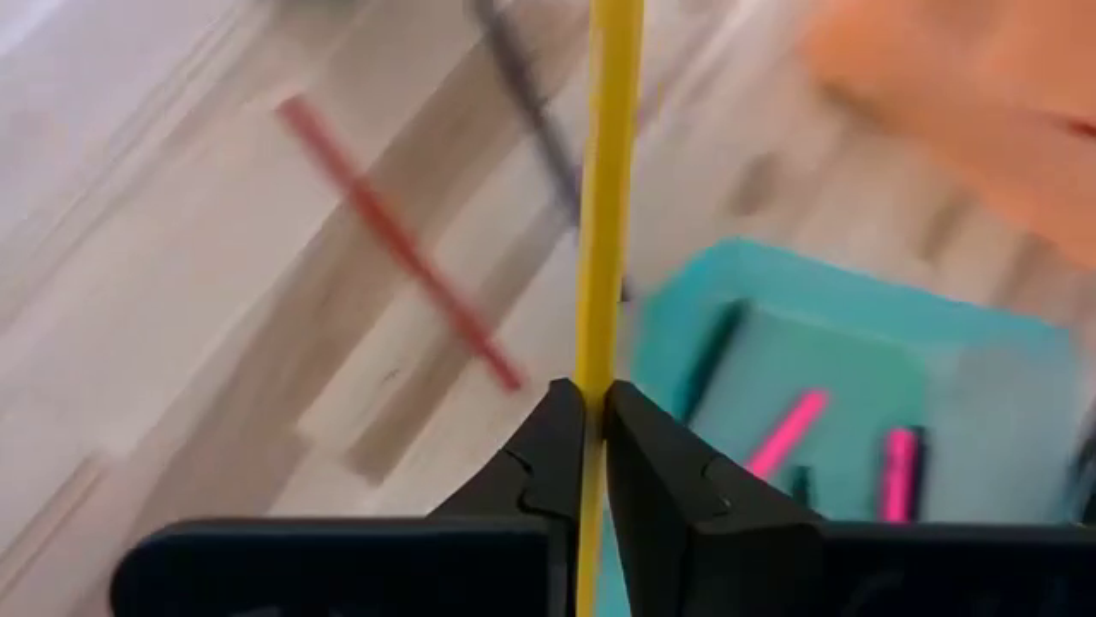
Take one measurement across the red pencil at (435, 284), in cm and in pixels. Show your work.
Actual size ~ 16.3 cm
Edge pixels: (287, 100), (518, 388)
Size in pixels = sqrt((518 - 287)**2 + (388 - 100)**2) = 369 px
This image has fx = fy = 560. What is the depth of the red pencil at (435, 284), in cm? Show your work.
Depth = focal length * actual size / size in pixels = 560 * 16.3 / 369 = 24.7 cm
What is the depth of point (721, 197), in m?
0.28
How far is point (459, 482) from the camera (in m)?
0.25
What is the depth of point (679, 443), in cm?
7.8
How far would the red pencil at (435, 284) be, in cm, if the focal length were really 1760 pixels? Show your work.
Depth = focal length * actual size / size in pixels = 1760 * 16.3 / 369 = 77.7 cm
